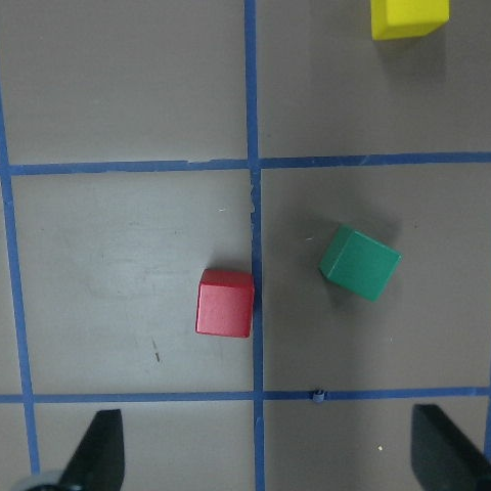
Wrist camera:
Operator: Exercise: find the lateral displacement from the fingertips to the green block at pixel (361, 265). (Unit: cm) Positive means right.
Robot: 10.2
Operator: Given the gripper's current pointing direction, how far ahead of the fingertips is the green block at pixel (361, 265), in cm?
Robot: 25.4
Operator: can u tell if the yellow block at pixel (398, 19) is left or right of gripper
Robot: right
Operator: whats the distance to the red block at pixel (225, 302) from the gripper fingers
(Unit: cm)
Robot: 26.0
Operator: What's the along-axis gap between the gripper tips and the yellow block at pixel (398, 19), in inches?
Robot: 9.6
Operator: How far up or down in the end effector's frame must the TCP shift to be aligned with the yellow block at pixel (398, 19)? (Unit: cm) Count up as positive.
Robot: 21.3
